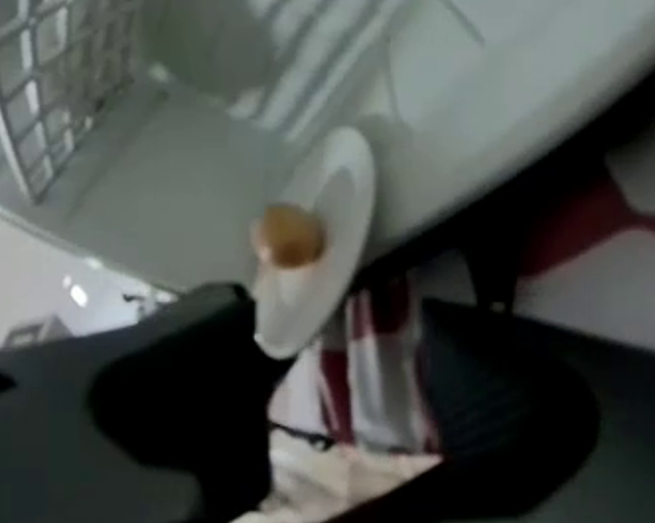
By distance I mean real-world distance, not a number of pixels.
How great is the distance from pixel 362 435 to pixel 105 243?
0.222 m

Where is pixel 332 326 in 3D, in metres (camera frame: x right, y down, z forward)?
(0.004, 0.053, 0.250)

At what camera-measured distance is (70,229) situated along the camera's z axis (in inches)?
7.27

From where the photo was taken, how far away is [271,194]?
286 mm

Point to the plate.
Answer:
[338, 202]

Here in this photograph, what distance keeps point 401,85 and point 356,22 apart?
0.112 meters

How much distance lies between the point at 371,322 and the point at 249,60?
25.7 cm

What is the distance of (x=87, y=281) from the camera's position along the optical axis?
368.2 centimetres

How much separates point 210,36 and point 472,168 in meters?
0.268

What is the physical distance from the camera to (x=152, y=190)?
0.226m

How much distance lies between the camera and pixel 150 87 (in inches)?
9.64

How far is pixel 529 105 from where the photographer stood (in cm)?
8.0

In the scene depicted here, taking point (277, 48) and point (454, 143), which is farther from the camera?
point (277, 48)

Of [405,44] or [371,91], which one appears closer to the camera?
[405,44]

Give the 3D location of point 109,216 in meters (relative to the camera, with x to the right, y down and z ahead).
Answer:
(-0.169, -0.025, 0.202)

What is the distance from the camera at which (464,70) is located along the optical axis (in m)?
0.108

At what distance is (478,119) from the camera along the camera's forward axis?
0.100 meters

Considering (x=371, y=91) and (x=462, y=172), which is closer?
(x=462, y=172)
